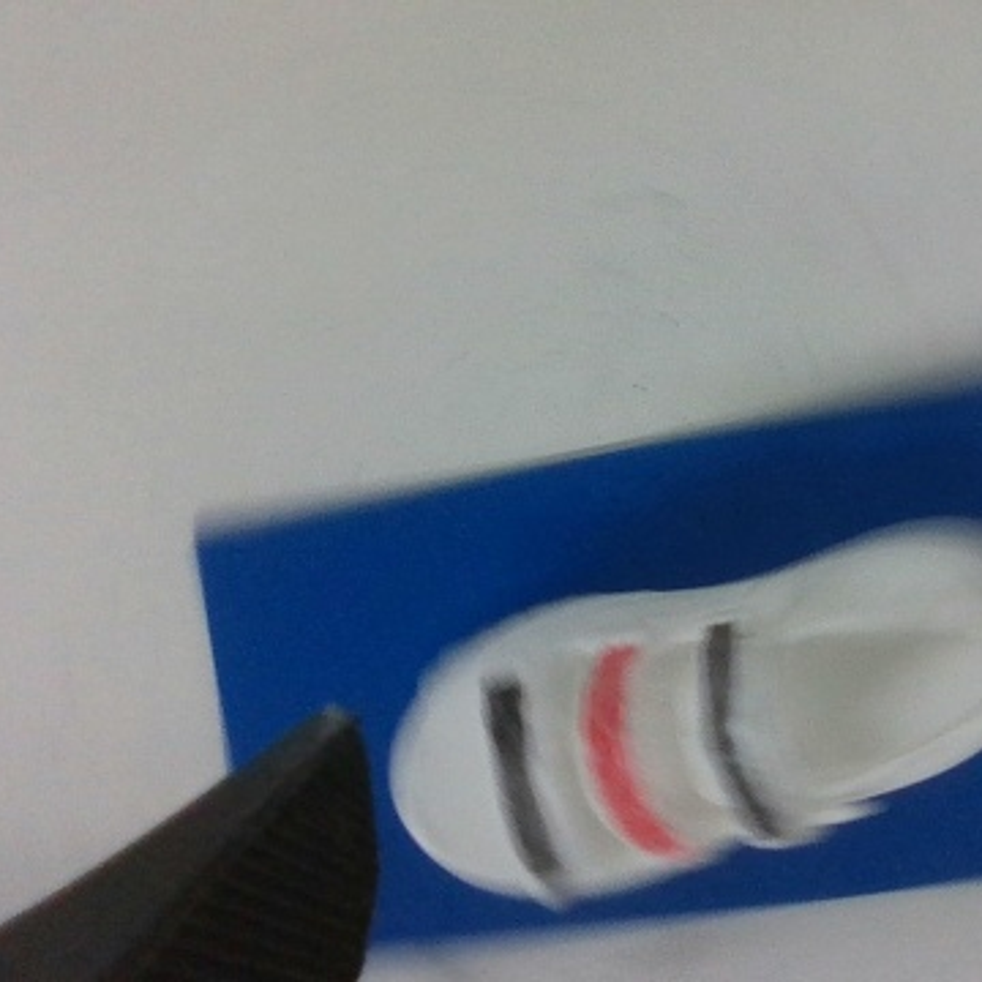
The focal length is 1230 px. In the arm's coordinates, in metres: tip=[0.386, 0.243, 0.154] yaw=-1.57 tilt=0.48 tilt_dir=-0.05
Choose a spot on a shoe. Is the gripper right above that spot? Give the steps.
Shoe: at (732, 713)
Spot straight below the gripper: (695, 749)
Offset right in the picture ~ 0.007 m
Offset up in the picture ~ 0.007 m
Picture right, in the arm's axes = (cos(yaw), sin(yaw)) = (cos(-1.57), sin(-1.57)) = (0.001, -1.000)
Picture up, in the arm's axes = (-sin(yaw), cos(yaw)) = (1.000, 0.001)
Move = offset right * picture right + offset up * picture up = 0.007 * (0.001, -1.000) + 0.007 * (1.000, 0.001) = (0.007, -0.007) m
New position = tip + move = (0.386, 0.243) + (0.007, -0.007) = (0.393, 0.236) m
Distance to move = sqrt(0.007**2 + (-0.007)**2) = 0.010 m
Lined up (within 0.02 m)? 0.010 < 0.02, so yes
